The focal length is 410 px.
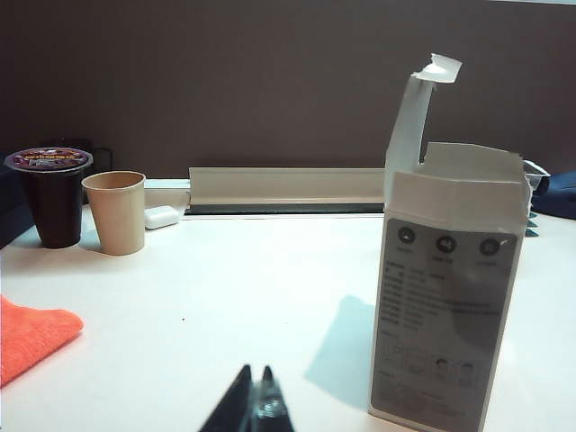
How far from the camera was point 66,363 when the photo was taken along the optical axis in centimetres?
34.9

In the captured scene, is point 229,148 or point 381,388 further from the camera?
point 229,148

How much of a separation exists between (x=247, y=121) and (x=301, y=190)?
158mm

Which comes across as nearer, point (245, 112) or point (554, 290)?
point (554, 290)

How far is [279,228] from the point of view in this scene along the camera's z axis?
628 mm

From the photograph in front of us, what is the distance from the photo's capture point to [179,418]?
0.989 feet

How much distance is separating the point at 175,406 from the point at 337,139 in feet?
1.857

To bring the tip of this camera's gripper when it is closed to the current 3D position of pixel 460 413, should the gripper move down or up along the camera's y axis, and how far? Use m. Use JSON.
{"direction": "down", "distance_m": 0.094}

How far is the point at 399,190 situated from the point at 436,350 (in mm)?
110

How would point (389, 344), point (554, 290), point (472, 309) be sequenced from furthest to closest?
point (554, 290), point (389, 344), point (472, 309)

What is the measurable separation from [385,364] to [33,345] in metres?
0.297

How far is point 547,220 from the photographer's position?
0.690 metres

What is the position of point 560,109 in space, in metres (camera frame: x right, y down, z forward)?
(0.510, -0.208, 0.791)

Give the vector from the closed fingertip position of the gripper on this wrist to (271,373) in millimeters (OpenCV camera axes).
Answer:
(-11, 93, 249)

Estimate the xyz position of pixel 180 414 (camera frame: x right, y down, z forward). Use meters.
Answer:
(-0.086, 0.147, 0.305)

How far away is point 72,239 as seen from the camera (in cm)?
54.8

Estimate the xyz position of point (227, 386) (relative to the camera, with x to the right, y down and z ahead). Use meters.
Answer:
(-0.055, 0.137, 0.331)

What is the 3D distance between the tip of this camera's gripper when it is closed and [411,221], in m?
0.170

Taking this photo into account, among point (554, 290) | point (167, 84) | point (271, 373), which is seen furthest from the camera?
point (167, 84)

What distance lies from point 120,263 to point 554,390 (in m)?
0.476

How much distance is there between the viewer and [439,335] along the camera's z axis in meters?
0.260

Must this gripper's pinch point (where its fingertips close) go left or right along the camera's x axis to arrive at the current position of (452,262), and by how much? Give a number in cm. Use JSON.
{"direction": "right", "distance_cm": 10.1}

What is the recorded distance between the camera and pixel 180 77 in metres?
0.695

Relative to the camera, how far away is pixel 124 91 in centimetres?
69.4

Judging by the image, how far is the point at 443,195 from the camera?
0.742ft

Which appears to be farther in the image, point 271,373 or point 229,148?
point 229,148

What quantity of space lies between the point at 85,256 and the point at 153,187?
262mm
